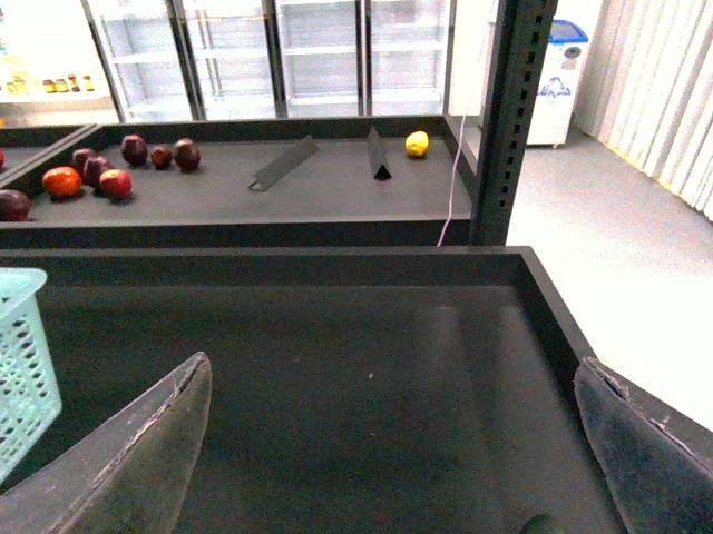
Tell me which of pixel (2, 169) and the dark upright post at (507, 124) is more distant from the lens. -> Pixel (2, 169)
Tell me which of pixel (449, 368) and the lemon at (417, 141) is more distant from the lens. -> The lemon at (417, 141)
Tell me which of pixel (20, 445) and pixel (114, 134) is more distant from the lens. -> Pixel (114, 134)
Tell me which of pixel (525, 477) and pixel (476, 203) is more distant from the lens. -> Pixel (476, 203)
Distance of pixel (114, 134) relative to the lemon at (417, 141)? -> Approx. 102 cm
What is the depth value of pixel (439, 357)? -> Approx. 66 cm
Distance between pixel (476, 203) and the dark upright post at (507, 124) please -> Approx. 16 cm
